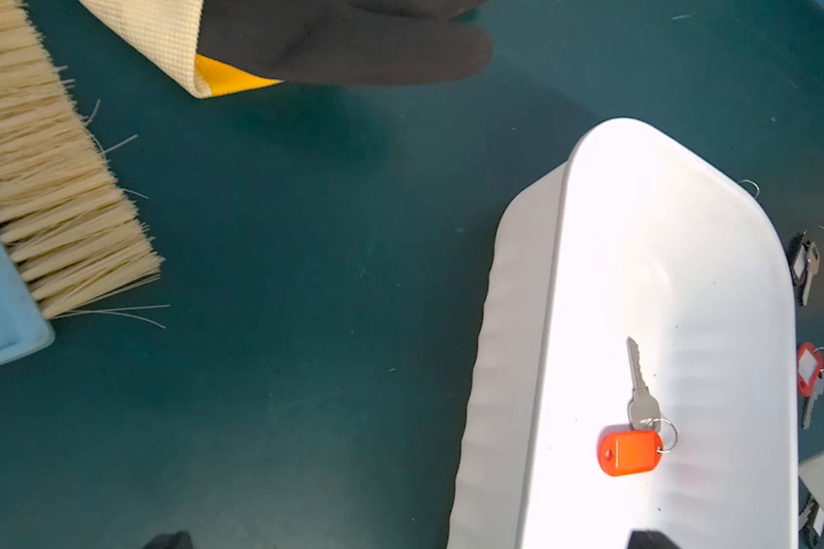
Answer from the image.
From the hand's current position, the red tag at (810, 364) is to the right.
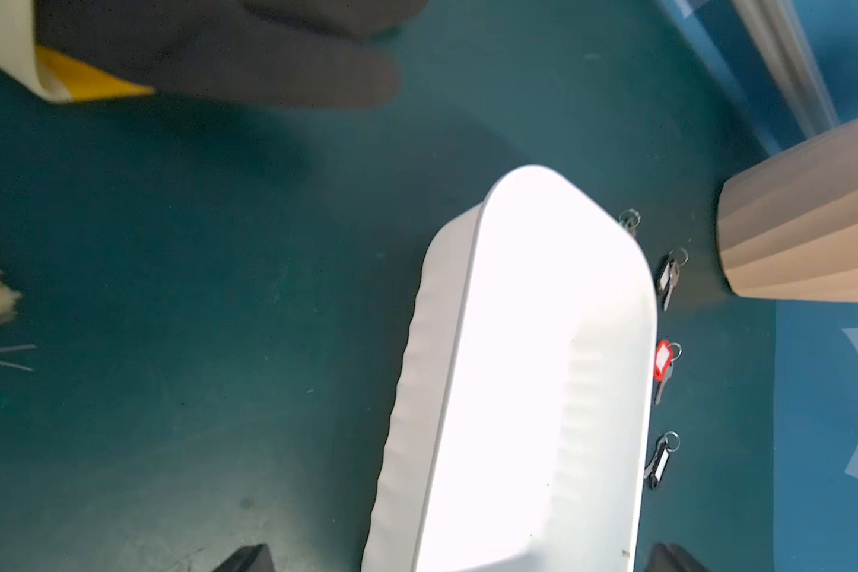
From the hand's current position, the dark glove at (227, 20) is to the left.
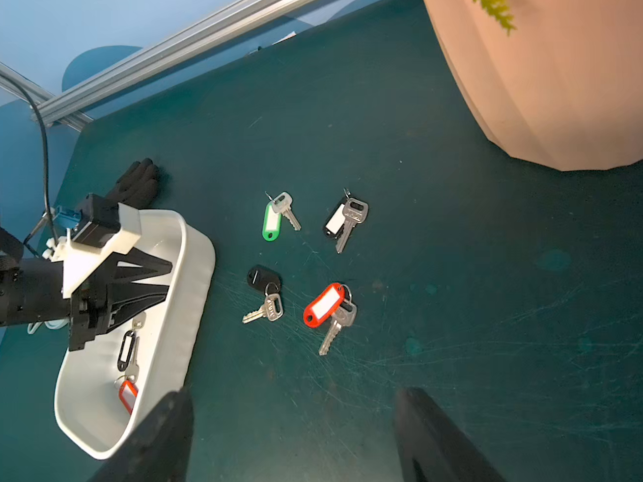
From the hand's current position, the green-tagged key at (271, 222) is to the left.
